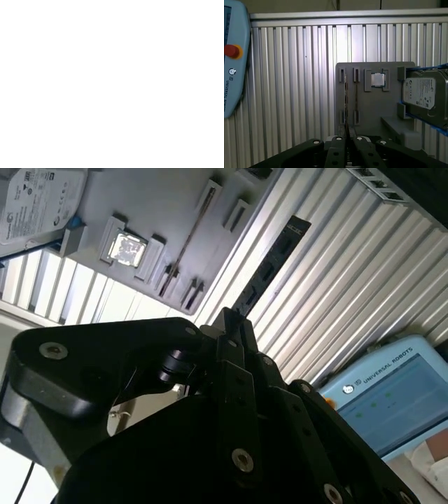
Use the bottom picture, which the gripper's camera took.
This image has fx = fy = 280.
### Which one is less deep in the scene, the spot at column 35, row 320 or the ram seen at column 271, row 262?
the ram seen at column 271, row 262

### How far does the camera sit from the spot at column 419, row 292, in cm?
37.6 cm

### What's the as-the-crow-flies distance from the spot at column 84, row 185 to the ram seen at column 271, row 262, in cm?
25.2 cm

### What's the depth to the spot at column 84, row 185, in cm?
28.3 cm

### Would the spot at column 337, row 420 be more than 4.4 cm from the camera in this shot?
yep

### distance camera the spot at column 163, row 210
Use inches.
12.1 in

